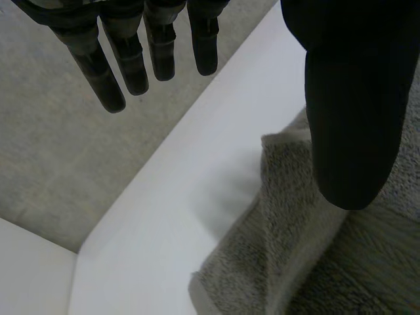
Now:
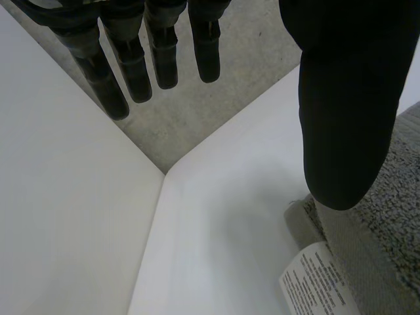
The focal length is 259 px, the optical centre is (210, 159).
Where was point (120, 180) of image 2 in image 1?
[17, 287]
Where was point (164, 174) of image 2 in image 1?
[76, 253]
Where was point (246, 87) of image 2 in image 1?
[139, 147]
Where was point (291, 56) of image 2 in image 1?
[173, 112]
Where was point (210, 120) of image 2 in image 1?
[112, 186]
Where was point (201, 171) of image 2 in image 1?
[110, 247]
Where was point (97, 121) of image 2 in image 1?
out of view
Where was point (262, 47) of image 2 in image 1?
[145, 109]
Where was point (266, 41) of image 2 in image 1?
[147, 103]
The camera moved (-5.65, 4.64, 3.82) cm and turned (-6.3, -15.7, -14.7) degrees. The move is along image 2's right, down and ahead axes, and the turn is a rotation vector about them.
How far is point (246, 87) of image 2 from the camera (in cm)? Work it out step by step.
In image 1: (139, 147)
Lens distortion: small
Without the rotation = (139, 147) rotated by (6.3, 15.7, 14.7) degrees = (219, 111)
Parallax in x = 219 - 246 = -27 px
Pixels from centre = 219 - 210 = 9 px
Depth = (focal length · move right - pixels from centre · move ahead) / parallax = (259 · (-5.65) - 9 · 3.82) / (-27) = (-1463.35 - 34.38) / (-27) = -1497.73 / (-27) = 55.5 cm
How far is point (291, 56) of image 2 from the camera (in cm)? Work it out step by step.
In image 1: (173, 112)
Lens distortion: small
Without the rotation = (173, 112) rotated by (6.3, 15.7, 14.7) degrees = (261, 83)
Parallax in x = 261 - 291 = -30 px
Pixels from centre = 261 - 210 = 51 px
Depth = (focal length · move right - pixels from centre · move ahead) / parallax = (259 · (-5.65) - 51 · 3.82) / (-30) = (-1463.35 - 194.82) / (-30) = -1658.17 / (-30) = 55.3 cm
